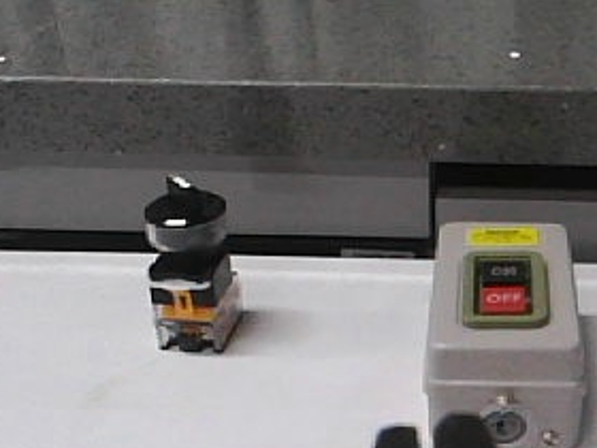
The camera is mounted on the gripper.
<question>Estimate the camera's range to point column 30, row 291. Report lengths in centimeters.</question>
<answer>About 53 centimeters from the camera.</answer>
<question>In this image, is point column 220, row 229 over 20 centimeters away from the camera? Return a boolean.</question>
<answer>true</answer>
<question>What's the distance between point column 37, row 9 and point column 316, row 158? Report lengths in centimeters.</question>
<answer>I get 22 centimeters.</answer>
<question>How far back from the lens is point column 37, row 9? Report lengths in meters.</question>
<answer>That's 0.64 meters.</answer>
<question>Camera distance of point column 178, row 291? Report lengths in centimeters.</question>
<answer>It's 46 centimeters away.</answer>
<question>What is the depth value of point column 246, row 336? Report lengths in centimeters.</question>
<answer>Close to 48 centimeters.</answer>
